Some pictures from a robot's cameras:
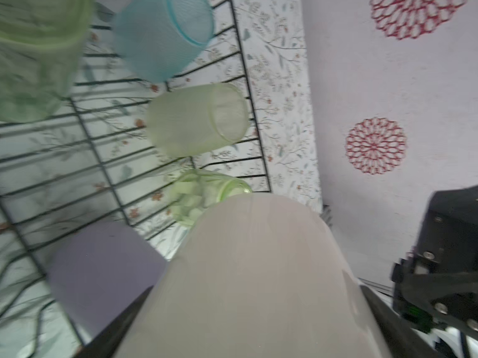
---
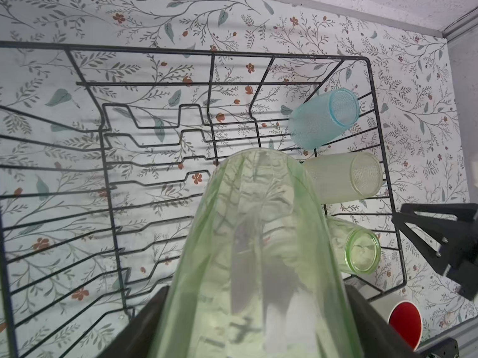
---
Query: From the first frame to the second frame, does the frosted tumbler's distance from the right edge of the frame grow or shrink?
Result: shrink
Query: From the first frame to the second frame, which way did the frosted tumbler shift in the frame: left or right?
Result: right
